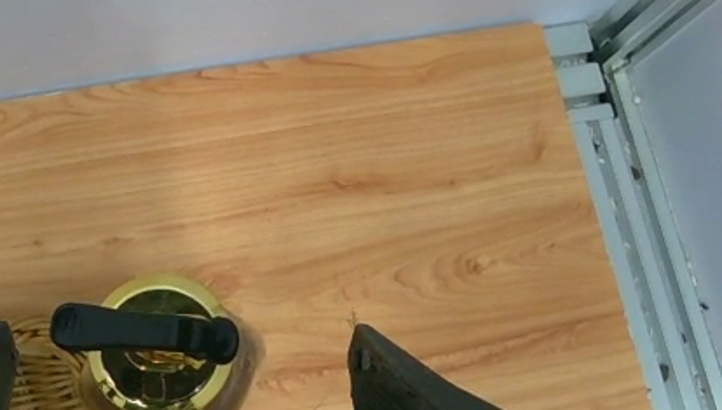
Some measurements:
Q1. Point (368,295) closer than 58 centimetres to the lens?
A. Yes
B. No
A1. A

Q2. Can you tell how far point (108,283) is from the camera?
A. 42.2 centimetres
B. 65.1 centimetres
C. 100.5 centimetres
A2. A

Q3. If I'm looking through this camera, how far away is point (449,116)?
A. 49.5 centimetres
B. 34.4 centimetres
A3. A

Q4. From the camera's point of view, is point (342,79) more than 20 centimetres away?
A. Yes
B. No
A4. A

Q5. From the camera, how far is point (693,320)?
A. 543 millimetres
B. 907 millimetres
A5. A

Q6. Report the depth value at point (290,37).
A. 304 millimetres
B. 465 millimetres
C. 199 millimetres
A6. B

